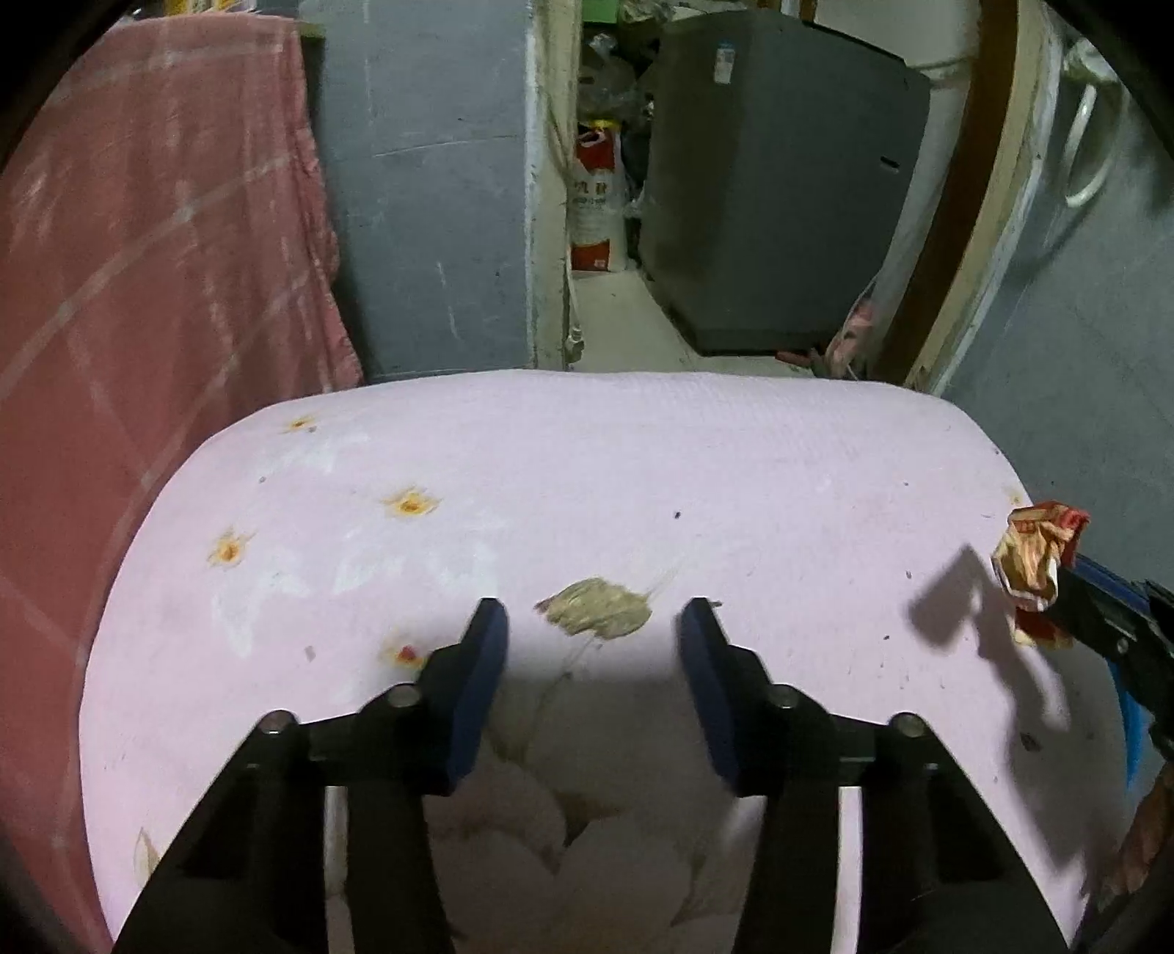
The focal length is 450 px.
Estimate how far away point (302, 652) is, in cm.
10.2
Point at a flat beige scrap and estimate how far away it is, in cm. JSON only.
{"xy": [599, 607], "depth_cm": 12.6}
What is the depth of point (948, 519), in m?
0.143
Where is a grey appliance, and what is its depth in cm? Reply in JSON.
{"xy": [778, 184], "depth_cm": 68.1}
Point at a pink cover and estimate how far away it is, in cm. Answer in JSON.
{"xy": [661, 456], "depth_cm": 16.1}
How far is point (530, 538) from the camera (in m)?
0.136
